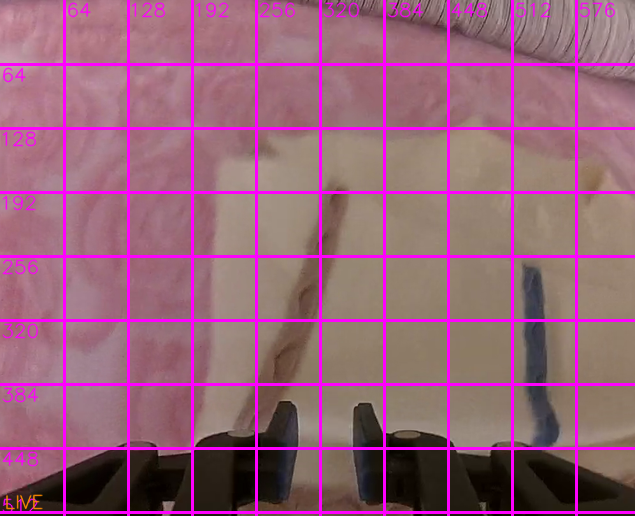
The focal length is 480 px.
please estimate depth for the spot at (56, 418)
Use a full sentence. The camera is separated from the spot at (56, 418) by 19.0 cm.
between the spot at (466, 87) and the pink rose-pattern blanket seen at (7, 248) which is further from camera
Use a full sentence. Measured from the camera, the farther of the spot at (466, 87) and the pink rose-pattern blanket seen at (7, 248) is the spot at (466, 87).
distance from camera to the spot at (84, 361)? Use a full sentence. Along the camera's viewing axis, the spot at (84, 361) is 21.1 cm out.
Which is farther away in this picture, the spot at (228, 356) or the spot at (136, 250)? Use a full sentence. Of the spot at (228, 356) and the spot at (136, 250), the more remote from the camera is the spot at (136, 250).
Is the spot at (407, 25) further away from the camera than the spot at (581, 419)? Yes
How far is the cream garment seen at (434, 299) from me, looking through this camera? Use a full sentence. The distance from the camera to the cream garment seen at (434, 299) is 26.2 cm.
